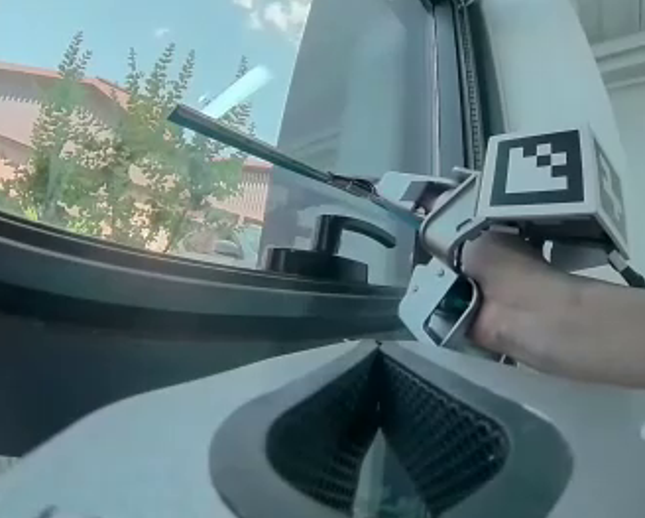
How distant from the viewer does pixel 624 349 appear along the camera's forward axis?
10.7cm

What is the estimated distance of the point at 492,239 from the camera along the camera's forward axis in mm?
158

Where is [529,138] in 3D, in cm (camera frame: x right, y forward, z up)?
(12.3, 13.9, 6.9)

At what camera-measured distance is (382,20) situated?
1.651 ft

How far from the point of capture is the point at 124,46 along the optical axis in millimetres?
248

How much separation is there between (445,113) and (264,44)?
0.40 meters

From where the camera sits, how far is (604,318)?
0.377ft

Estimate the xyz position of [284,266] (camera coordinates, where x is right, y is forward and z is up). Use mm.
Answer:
(-31, 246, -7)

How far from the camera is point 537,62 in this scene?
45.6 cm

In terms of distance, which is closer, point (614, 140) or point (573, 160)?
point (573, 160)

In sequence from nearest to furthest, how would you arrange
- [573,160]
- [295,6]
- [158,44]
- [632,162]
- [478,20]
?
[573,160]
[158,44]
[295,6]
[478,20]
[632,162]

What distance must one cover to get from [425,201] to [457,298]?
0.07m

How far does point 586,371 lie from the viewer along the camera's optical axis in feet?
0.39

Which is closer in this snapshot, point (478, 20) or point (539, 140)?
point (539, 140)

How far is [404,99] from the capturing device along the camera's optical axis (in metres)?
0.57

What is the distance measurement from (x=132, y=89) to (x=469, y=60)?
64.4cm

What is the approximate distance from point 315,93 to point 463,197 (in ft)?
1.19
